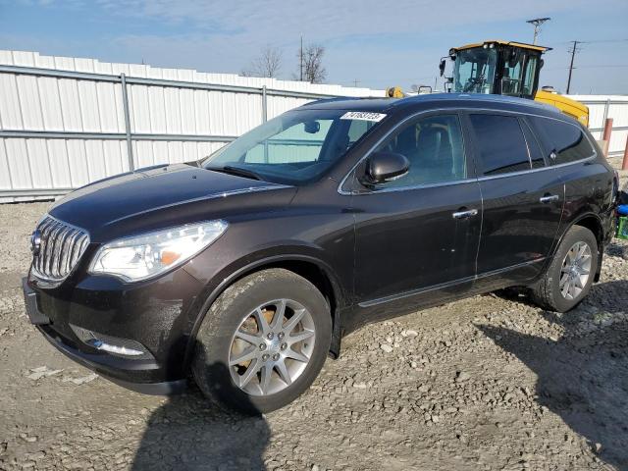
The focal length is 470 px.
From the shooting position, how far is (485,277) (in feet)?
12.0

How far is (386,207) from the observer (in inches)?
119

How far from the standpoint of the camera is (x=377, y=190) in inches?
119

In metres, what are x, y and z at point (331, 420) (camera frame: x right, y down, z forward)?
(0.10, 1.08, 2.74)

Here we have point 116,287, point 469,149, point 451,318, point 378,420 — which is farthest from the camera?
point 451,318

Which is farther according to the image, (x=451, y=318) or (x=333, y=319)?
(x=451, y=318)

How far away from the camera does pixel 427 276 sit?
3.30 meters

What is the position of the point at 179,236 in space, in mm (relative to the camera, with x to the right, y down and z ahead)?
(-691, 8, 2393)

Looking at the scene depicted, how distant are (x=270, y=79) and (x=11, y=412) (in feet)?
38.1

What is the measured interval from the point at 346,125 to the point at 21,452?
2758 millimetres

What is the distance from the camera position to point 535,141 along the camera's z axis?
3.97m

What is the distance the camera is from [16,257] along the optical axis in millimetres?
5789

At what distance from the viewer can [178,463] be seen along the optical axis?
2.35 m

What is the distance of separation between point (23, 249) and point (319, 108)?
4.65 meters

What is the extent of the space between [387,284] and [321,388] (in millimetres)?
810

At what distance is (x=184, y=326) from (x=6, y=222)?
7077 millimetres

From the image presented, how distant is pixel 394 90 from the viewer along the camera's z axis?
34.4 feet

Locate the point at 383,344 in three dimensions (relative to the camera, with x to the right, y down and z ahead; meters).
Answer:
(0.55, 0.87, 3.70)

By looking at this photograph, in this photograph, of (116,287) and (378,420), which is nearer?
(116,287)

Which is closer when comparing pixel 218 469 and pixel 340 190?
pixel 218 469

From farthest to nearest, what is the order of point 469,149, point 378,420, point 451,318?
1. point 451,318
2. point 469,149
3. point 378,420

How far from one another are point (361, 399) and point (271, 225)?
4.17 feet

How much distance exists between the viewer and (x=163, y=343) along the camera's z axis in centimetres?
238
